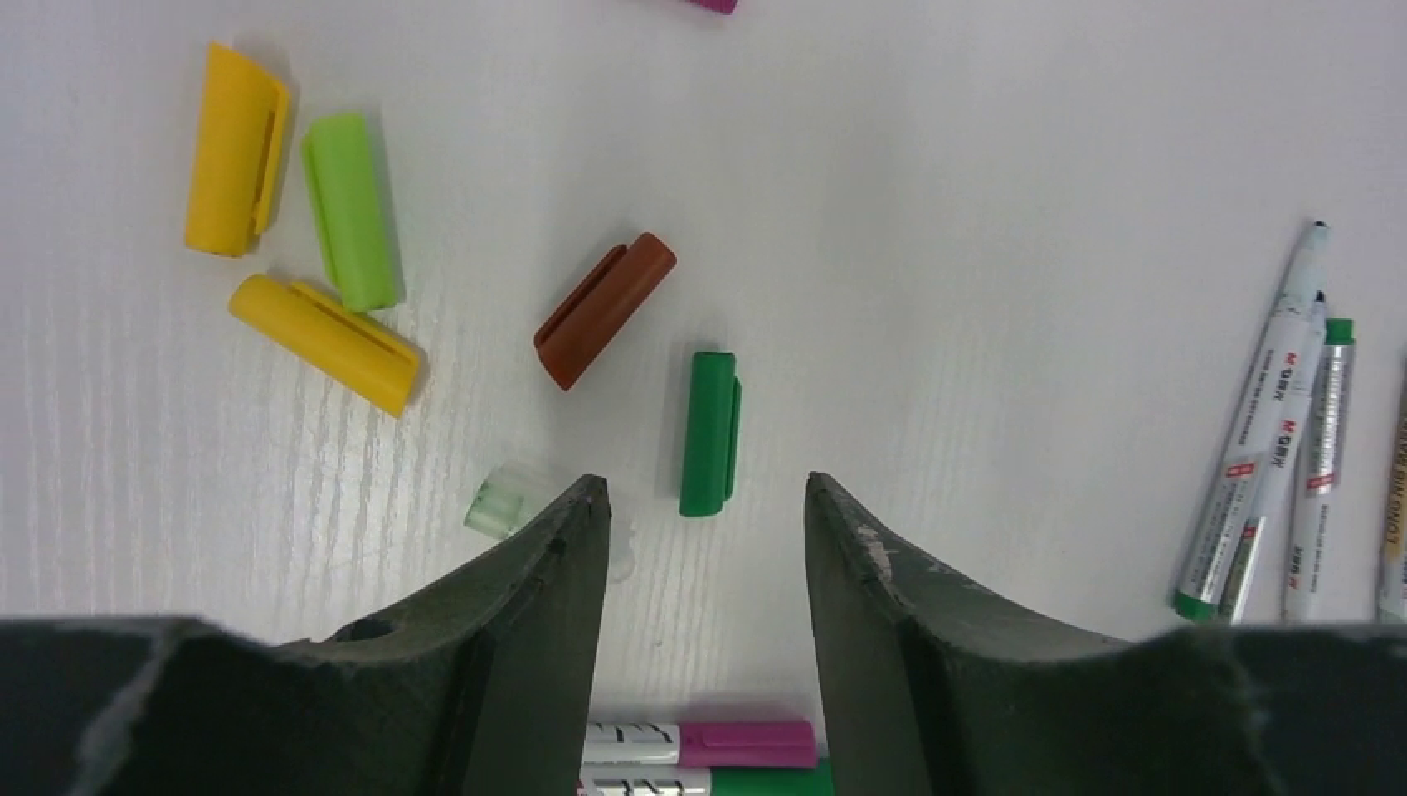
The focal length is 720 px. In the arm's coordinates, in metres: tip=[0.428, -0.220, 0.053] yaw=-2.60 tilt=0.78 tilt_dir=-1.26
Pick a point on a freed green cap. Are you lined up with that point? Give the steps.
Freed green cap: pixel (344, 191)
Spot straight below the gripper: (677, 456)
Offset right in the picture ≈ -0.073 m
Offset up in the picture ≈ 0.064 m
Picture right, in the arm's axes = (cos(yaw), sin(yaw)) = (cos(-2.60), sin(-2.60)) = (-0.857, -0.516)
Picture up, in the arm's axes = (-sin(yaw), cos(yaw)) = (0.516, -0.857)
Move = offset right * picture right + offset up * picture up = -0.073 * (-0.857, -0.516) + 0.064 * (0.516, -0.857) = (0.096, -0.017) m
Goal = tip + move = (0.428, -0.220) + (0.096, -0.017) = (0.524, -0.237) m
Distance to move = sqrt(0.096^2 + (-0.017)^2) = 0.097 m
Lined up (within 0.02 m)? 0.097 >= 0.02, so no
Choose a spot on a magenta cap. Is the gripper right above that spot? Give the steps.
Magenta cap: pixel (759, 745)
Spot straight below the gripper: (677, 456)
Offset right in the picture ≈ 0.022 m
Offset up in the picture ≈ -0.082 m
Picture right, in the arm's axes = (cos(yaw), sin(yaw)) = (cos(-2.60), sin(-2.60)) = (-0.857, -0.516)
Picture up, in the arm's axes = (-sin(yaw), cos(yaw)) = (0.516, -0.857)
Move = offset right * picture right + offset up * picture up = 0.022 * (-0.857, -0.516) + (-0.082) * (0.516, -0.857) = (-0.061, 0.059) m
Goal = tip + move = (0.428, -0.220) + (-0.061, 0.059) = (0.367, -0.161) m
Distance to move = sqrt((-0.061)^2 + 0.059^2) = 0.085 m
Lined up (within 0.02 m)? 0.085 >= 0.02, so no
